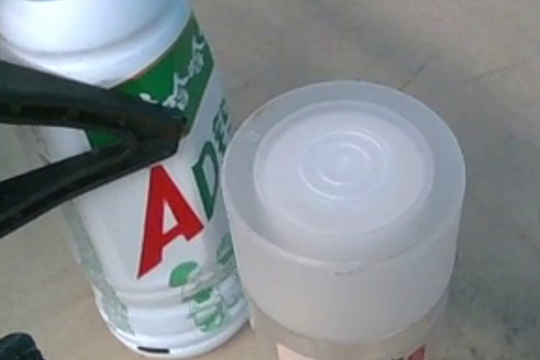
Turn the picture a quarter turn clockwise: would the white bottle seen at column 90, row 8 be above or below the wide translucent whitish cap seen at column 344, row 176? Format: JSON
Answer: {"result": "above"}
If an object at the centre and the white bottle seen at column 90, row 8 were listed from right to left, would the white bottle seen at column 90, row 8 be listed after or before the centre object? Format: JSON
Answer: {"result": "after"}
